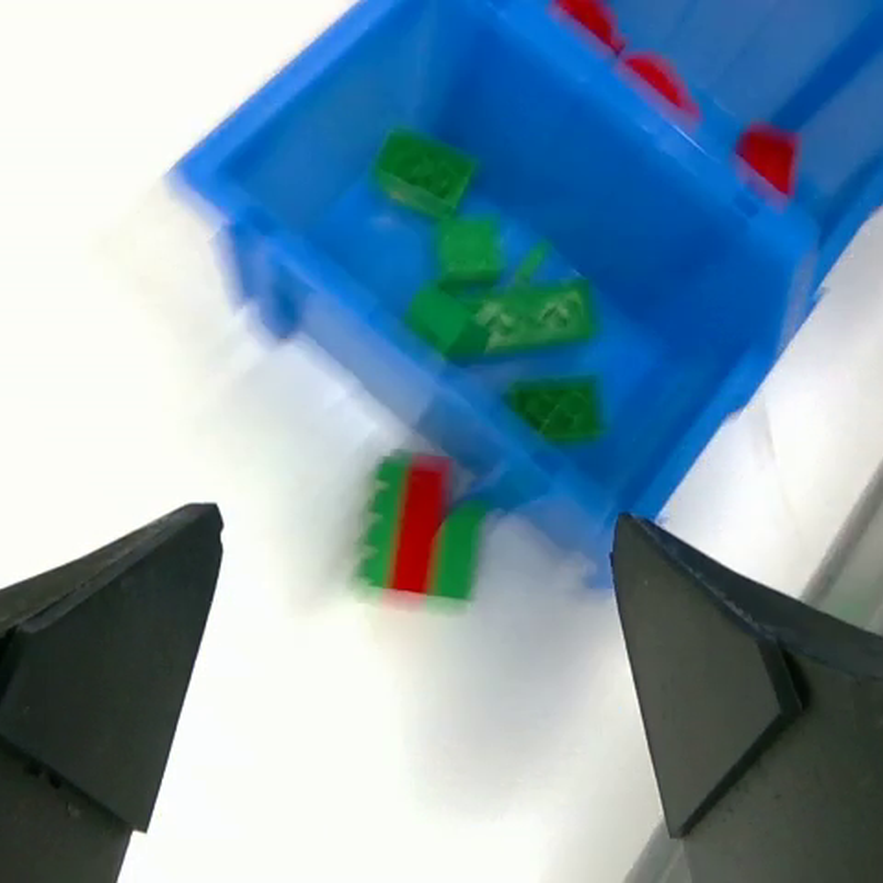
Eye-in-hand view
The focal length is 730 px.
Should the end effector go left or right so it's aligned with the blue bin at [696, 265]?
right
How far are you from the chunkier green square brick at [424, 173]? Measure from the fingertips. Measure in centimeters.
approximately 27.6 centimetres
how much further does the gripper need to advance to be level with the blue bin at [696, 265]
Measure in centimeters.
approximately 19.6 centimetres
